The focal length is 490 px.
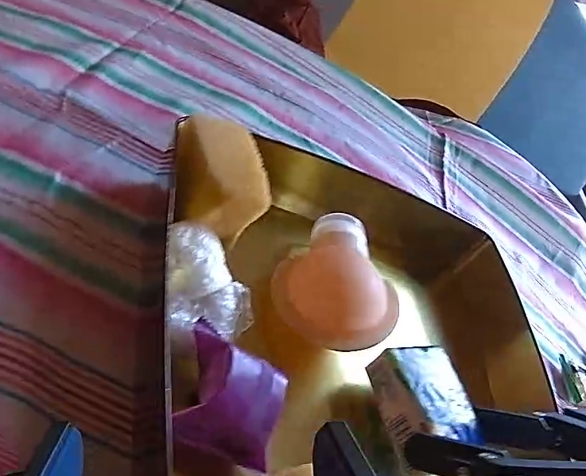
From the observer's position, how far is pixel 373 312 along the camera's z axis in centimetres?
25.3

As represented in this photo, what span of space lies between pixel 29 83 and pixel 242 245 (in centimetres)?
19.5

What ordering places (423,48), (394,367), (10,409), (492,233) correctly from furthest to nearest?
(423,48)
(492,233)
(394,367)
(10,409)

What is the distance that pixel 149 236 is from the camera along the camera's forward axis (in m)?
0.27

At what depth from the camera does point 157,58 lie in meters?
0.40

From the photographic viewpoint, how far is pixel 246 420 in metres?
0.19

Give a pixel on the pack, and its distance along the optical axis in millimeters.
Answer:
(428, 389), 241 millimeters

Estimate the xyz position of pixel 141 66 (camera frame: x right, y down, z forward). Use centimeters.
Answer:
(-12.1, -14.9, 38.3)

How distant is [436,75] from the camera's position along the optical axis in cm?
101.2

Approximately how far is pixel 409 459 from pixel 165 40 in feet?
1.33

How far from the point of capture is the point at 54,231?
0.24 meters

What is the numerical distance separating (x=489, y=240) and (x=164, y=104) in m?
0.28

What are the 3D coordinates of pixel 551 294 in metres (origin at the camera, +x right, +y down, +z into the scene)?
(0.336, 0.060, 0.565)

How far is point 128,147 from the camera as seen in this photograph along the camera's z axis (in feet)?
1.02

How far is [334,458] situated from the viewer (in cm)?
10.0

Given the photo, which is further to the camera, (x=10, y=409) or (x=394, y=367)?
(x=394, y=367)

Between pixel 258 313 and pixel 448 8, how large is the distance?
928mm

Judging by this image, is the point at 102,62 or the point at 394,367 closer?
the point at 394,367
